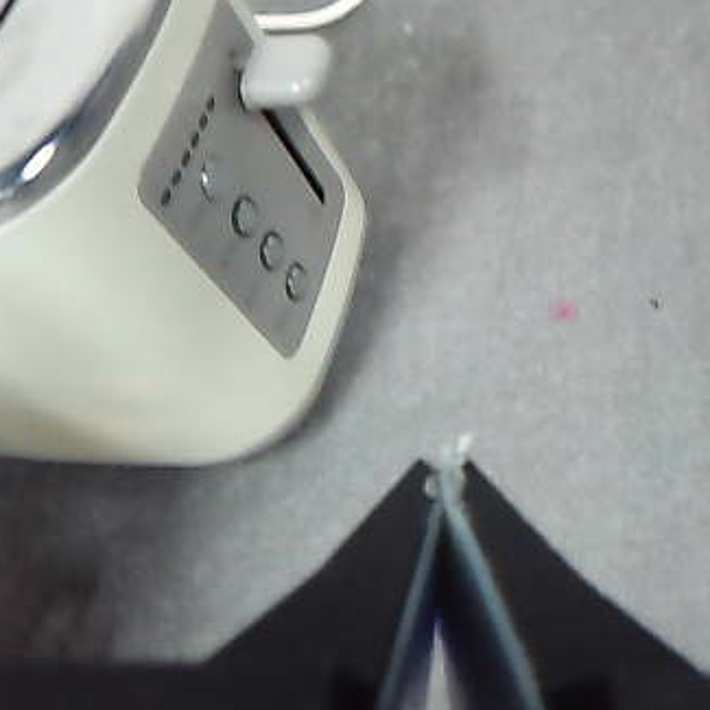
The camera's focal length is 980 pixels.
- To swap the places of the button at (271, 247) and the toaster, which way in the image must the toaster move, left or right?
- Right.
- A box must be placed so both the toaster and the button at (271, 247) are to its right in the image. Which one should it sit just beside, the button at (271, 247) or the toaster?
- The toaster.
